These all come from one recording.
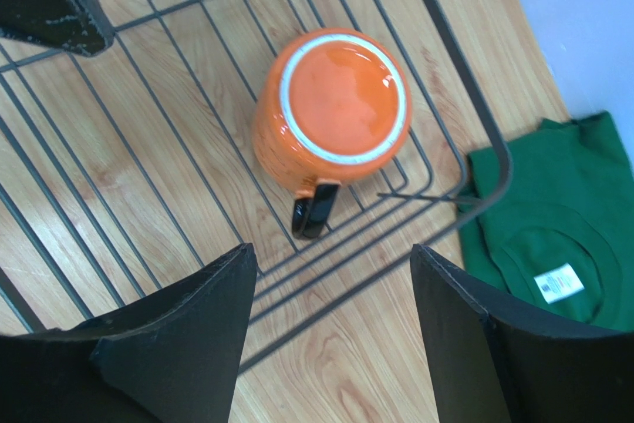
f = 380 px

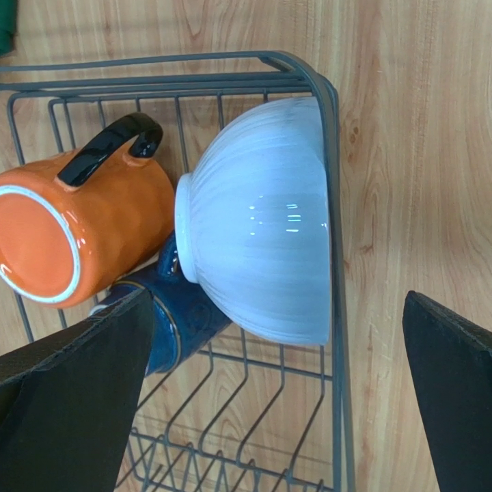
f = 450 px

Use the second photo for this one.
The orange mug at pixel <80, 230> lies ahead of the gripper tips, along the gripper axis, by 75mm.
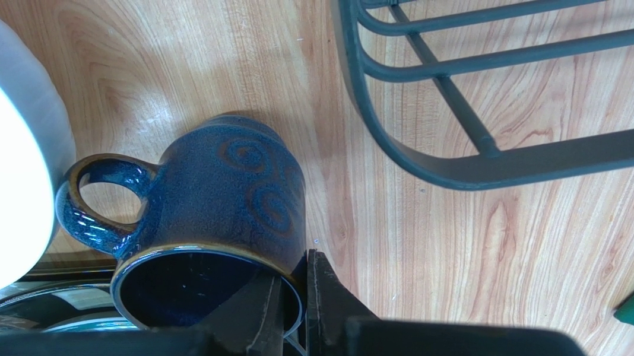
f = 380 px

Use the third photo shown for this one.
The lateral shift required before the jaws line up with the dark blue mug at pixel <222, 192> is 21mm to the left.
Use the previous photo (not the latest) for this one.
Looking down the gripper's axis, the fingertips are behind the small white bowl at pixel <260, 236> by 36mm.
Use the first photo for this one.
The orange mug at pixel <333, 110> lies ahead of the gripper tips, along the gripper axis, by 87mm.
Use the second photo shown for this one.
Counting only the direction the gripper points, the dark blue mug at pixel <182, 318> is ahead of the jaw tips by 58mm.
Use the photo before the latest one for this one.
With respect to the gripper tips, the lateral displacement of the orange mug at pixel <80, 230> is 106mm to the left.
